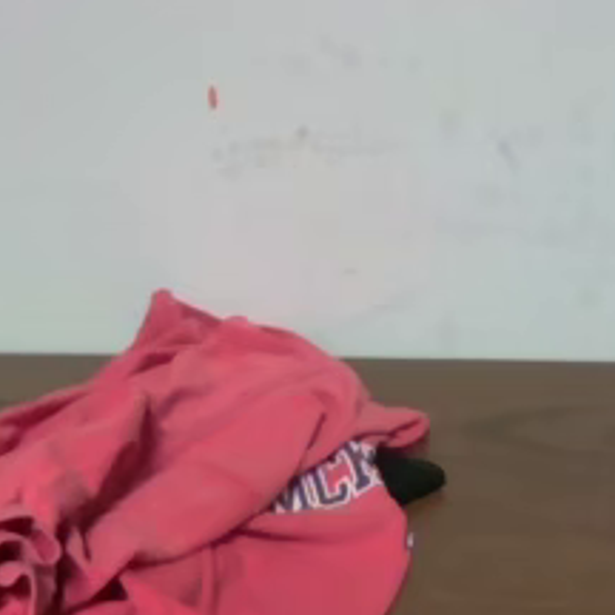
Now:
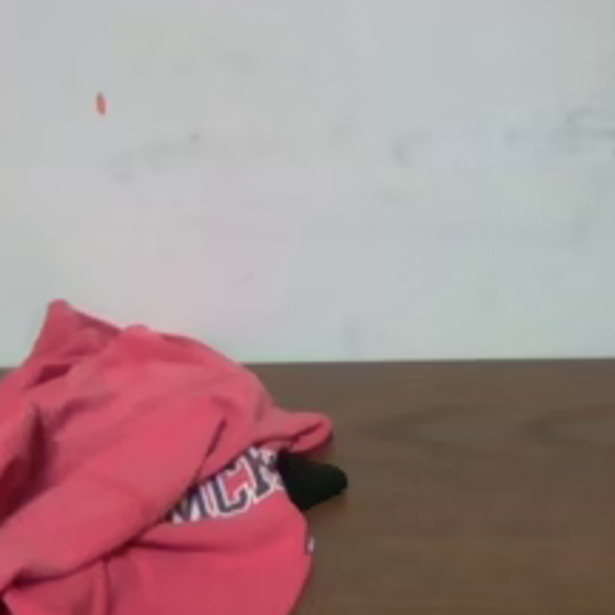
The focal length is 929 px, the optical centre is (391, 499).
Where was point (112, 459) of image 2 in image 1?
[217, 448]
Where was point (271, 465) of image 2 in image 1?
[371, 459]
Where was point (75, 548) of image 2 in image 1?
[185, 533]
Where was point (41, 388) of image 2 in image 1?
[145, 375]
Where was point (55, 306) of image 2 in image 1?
[158, 295]
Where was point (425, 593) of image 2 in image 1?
[524, 594]
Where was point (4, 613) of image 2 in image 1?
[120, 594]
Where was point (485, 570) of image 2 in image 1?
[584, 574]
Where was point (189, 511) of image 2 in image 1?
[291, 501]
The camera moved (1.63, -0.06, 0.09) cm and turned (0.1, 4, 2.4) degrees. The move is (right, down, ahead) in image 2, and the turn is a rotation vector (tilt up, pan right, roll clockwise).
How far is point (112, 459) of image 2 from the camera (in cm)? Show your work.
In image 1: (217, 448)
Lens distortion: small
Without the rotation = (217, 448) rotated by (-0.1, -4, -2.4) degrees = (147, 458)
Shift in x = 147 - 112 = 35 px
Pixels from centre = 147 - 391 = -244 px
Depth = (focal length · move right - pixels from centre · move ahead) / shift = (929 · 1.63 - (-244) · 0.09) / 35 = (1514.27 - (-21.96)) / 35 = 1536.23 / 35 = 43.9 cm
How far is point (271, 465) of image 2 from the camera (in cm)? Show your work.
In image 1: (371, 459)
Lens distortion: small
Without the rotation = (371, 459) rotated by (-0.1, -4, -2.4) degrees = (304, 463)
Shift in x = 304 - 271 = 33 px
Pixels from centre = 304 - 391 = -87 px
Depth = (focal length · move right - pixels from centre · move ahead) / shift = (929 · 1.63 - (-87) · 0.09) / 33 = (1514.27 - (-7.83)) / 33 = 1522.1 / 33 = 46.1 cm
